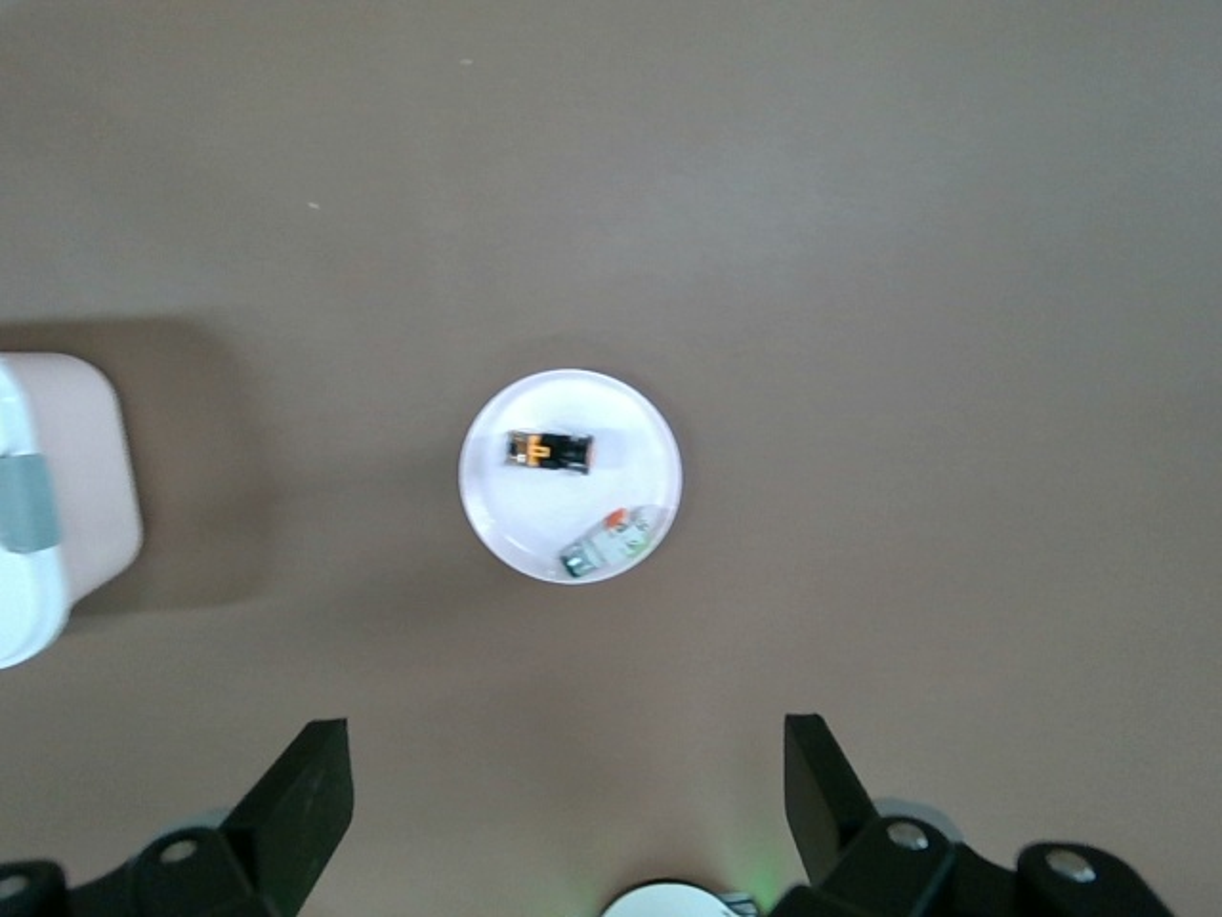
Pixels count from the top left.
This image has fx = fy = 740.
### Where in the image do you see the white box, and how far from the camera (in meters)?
column 58, row 497, 0.523 m

